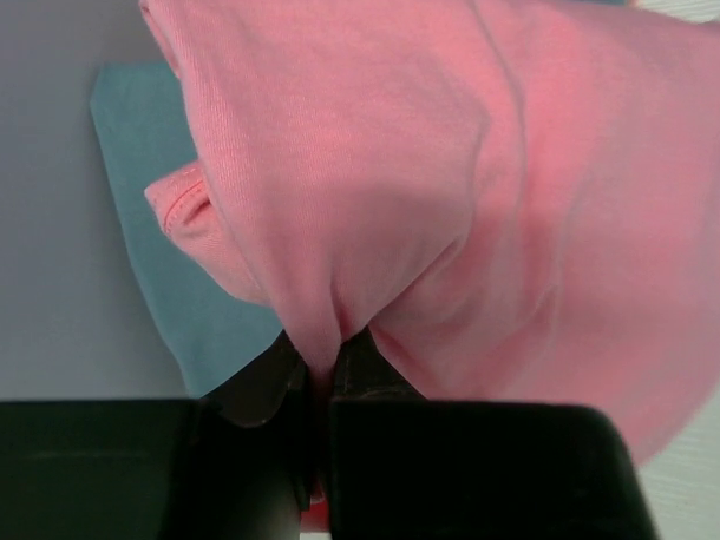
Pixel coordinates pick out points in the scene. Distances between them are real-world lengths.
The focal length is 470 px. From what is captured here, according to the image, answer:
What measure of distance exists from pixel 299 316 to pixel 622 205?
6.59 inches

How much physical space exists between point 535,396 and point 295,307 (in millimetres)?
144

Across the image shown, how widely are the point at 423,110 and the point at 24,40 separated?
7.16 inches

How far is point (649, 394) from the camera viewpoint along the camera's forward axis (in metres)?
0.241

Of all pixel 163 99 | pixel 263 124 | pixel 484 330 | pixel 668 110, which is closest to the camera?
pixel 263 124

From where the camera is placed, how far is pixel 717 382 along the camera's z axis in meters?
0.255

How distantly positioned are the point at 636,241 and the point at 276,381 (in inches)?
7.65

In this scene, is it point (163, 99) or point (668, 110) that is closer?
point (668, 110)

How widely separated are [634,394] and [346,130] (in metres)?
0.202

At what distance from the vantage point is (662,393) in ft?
0.800

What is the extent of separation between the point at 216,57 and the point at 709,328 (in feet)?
0.854

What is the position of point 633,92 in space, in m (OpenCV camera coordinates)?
(0.118, -0.077, 0.201)

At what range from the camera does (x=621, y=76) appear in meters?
0.198

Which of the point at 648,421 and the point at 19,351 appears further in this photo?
the point at 648,421

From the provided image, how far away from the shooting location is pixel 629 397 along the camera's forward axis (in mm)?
236

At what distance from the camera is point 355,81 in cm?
14.5

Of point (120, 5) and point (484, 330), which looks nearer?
point (484, 330)

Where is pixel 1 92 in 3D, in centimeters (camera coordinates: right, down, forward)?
(-15.3, -7.6, 19.2)

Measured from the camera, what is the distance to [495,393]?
19.8 centimetres

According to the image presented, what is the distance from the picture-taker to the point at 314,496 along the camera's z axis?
0.113 meters

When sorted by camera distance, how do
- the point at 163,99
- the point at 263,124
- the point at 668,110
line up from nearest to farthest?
1. the point at 263,124
2. the point at 668,110
3. the point at 163,99

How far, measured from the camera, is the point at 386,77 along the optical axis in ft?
0.495

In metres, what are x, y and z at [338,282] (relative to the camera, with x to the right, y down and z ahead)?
(-0.006, 0.003, 0.126)
